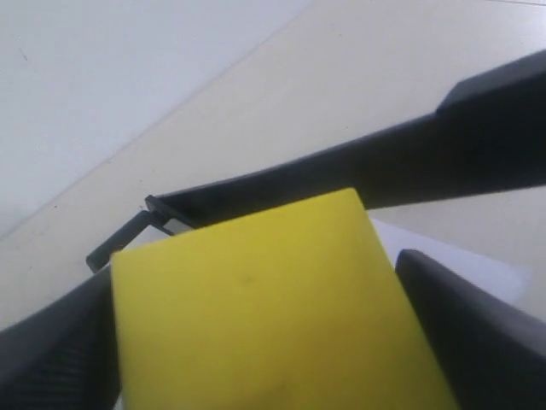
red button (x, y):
Red button not visible.
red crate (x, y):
No red crate visible.
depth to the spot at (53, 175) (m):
0.326
